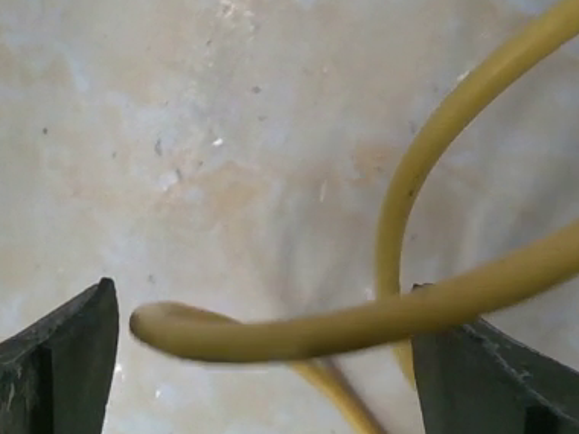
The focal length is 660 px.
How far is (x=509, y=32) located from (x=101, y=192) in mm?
141

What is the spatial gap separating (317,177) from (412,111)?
0.111ft

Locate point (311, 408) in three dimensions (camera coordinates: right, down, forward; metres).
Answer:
(0.007, 0.061, 0.211)

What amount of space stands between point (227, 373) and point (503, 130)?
11.9 centimetres

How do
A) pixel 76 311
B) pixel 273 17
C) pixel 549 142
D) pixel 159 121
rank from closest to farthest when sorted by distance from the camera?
pixel 76 311 < pixel 549 142 < pixel 273 17 < pixel 159 121

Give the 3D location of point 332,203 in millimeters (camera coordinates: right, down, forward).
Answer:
(13, -4, 194)

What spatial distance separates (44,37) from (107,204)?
0.061m

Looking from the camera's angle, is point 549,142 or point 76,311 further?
point 549,142

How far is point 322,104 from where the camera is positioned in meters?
0.189

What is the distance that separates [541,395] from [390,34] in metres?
0.116

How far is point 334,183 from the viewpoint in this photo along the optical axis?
0.192 m

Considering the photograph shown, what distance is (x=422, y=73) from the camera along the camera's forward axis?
0.176 meters

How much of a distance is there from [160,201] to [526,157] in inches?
4.53

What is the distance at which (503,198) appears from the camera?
174 mm

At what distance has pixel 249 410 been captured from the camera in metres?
0.222

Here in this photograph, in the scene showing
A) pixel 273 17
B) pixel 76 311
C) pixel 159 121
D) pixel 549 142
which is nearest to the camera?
pixel 76 311

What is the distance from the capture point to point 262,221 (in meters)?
0.205

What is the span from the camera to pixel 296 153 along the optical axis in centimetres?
19.5

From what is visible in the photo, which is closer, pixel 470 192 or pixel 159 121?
pixel 470 192

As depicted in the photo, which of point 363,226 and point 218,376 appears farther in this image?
point 218,376

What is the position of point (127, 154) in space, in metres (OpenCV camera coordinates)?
(-0.054, -0.021, 0.220)

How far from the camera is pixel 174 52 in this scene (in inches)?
8.06

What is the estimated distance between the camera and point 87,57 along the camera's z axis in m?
0.218
